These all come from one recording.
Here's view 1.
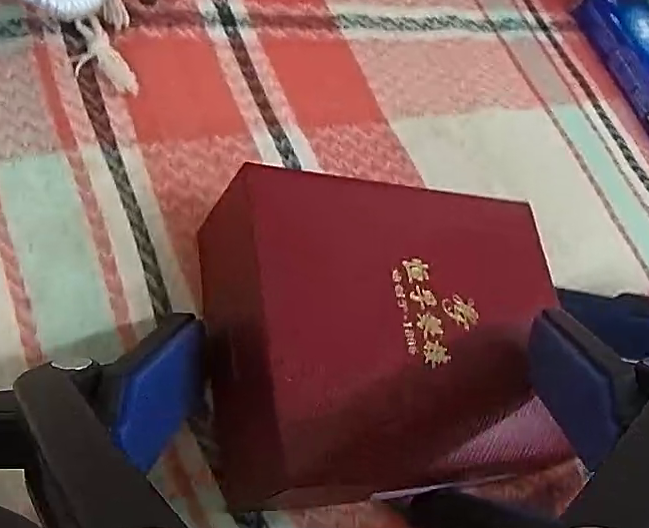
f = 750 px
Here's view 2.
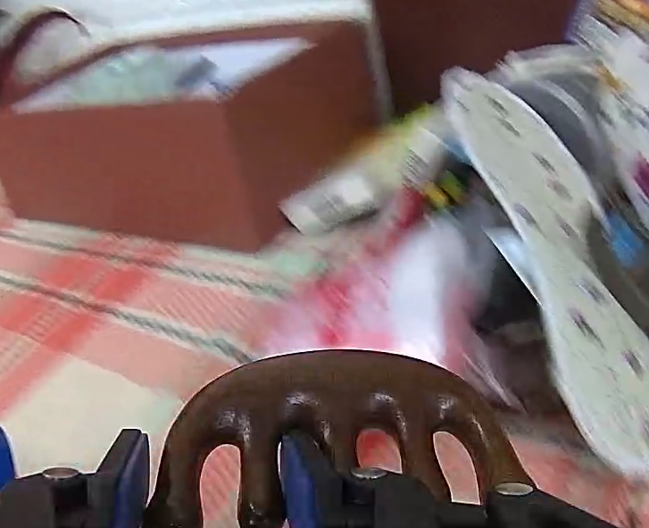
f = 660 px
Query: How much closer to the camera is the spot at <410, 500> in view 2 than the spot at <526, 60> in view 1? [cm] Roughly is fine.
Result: 19 centimeters.
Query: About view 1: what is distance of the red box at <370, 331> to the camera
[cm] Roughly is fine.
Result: 14 centimeters.
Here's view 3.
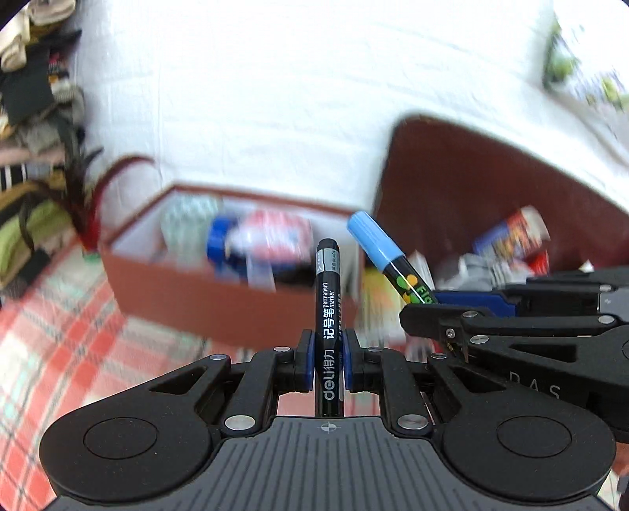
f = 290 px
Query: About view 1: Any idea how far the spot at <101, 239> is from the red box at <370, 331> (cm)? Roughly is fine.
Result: 7 centimeters.
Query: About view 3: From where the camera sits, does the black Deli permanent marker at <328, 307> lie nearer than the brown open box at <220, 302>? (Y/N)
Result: Y.
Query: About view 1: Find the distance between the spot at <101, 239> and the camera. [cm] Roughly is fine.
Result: 17 centimeters.
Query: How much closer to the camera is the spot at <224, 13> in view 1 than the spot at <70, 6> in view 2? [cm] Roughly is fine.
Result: 41 centimeters.
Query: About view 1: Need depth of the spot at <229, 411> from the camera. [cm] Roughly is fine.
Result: 15 centimeters.
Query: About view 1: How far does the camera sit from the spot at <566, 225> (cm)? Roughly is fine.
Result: 24 centimeters.
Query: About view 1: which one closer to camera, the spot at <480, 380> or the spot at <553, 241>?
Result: The spot at <480, 380>.
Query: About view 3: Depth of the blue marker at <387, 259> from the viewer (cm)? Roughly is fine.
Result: 17 centimeters.
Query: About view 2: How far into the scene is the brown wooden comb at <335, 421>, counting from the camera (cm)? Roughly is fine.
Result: 14 centimeters.
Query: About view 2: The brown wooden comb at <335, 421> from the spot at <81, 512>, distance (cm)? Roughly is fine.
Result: 6 centimeters.
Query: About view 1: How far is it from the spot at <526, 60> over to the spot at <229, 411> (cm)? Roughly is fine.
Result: 20 centimeters.
